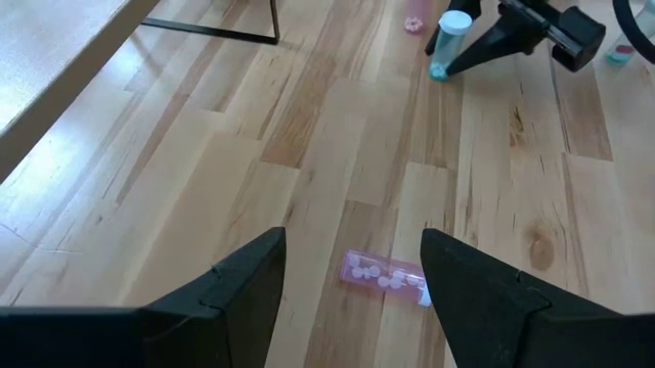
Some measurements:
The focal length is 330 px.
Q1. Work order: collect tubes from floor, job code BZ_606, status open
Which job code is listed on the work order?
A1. The job code listed is BZ_606.

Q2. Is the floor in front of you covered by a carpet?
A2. No, it's bare wood.

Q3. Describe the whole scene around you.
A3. You are looking down at a light wood-plank floor, with your two dark gripper fingers at the bottom of the view and a pink see-through tube lying near them. Toward the top right there is black mechanical equipment beside containers with white and teal colouring, and another pink item sits near the top edge. At the upper left is the edge of a raised surface with a thin dark metal leg frame on the floor.

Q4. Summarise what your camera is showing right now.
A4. A wooden floor is seen from above, with a pink translucent tube lying near your dark gripper fingers and other small containers and black equipment farther back.

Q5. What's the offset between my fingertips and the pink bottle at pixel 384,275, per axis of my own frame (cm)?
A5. right by 2.8, down by 8.5 and forward by 10.5

